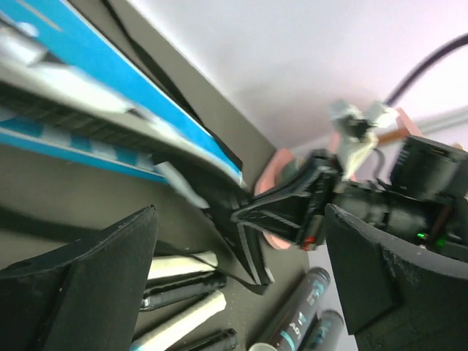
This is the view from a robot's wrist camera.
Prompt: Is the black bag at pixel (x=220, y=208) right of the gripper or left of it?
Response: Left.

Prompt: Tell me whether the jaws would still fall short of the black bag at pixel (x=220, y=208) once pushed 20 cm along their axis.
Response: No.

